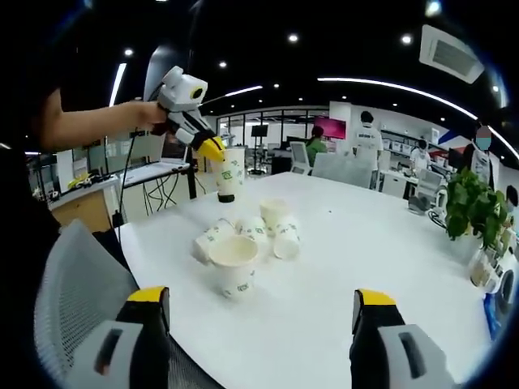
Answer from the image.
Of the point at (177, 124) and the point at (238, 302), the point at (177, 124) is higher.
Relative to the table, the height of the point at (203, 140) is 242 mm.
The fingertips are 140 mm off the table.
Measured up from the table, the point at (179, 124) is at 274 mm.
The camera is 239 mm above the table.
